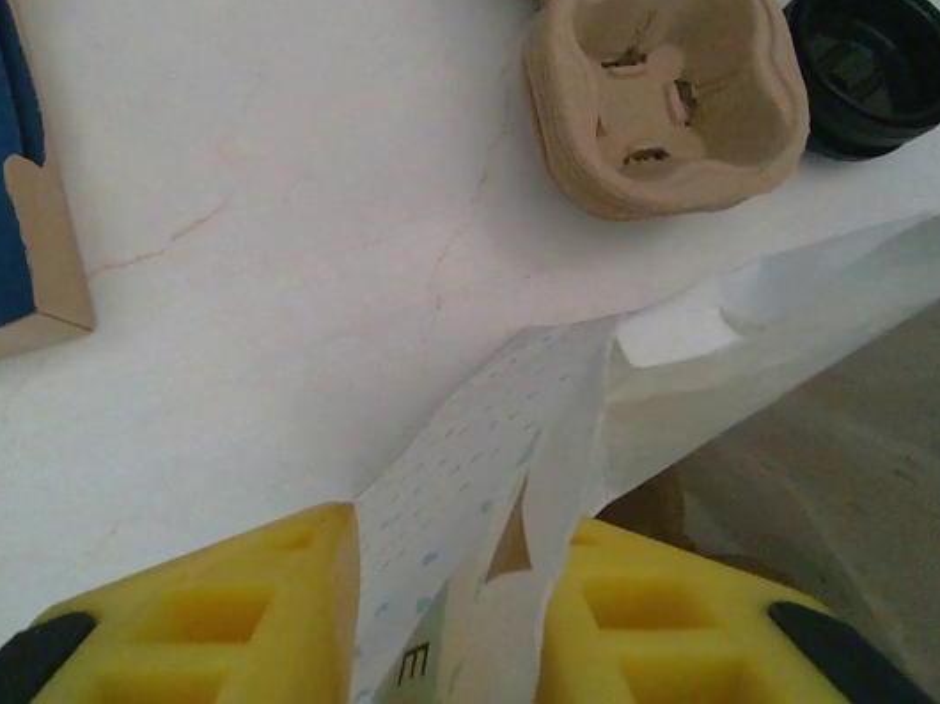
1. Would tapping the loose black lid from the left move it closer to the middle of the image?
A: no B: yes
A
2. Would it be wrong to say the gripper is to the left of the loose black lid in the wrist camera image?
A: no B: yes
A
